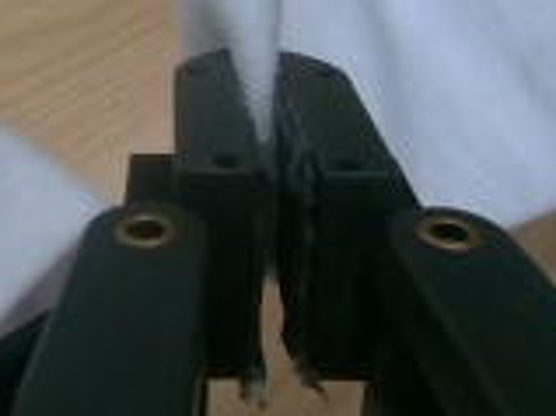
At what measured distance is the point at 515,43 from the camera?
0.18 meters

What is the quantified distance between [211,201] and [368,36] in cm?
8.2

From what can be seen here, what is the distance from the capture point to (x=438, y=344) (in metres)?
0.07

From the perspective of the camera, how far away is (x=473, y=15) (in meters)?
0.18

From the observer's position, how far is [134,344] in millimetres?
62

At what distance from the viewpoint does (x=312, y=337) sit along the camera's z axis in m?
0.09

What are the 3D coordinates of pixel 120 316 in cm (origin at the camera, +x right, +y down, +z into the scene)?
(-1.3, 0.9, 6.5)

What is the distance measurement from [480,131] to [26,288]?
0.10m

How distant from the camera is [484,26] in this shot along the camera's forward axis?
176 mm

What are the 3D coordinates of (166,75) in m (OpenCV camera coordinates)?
(-0.029, -0.034, 0.192)

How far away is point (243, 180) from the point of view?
8.4 centimetres

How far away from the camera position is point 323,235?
0.09 meters

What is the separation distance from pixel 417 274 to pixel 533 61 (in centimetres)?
12.2

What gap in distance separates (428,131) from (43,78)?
95mm

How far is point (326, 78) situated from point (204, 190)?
0.03m

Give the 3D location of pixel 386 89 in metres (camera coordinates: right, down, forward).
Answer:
(0.021, -0.024, 0.151)

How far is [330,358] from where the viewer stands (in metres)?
0.09
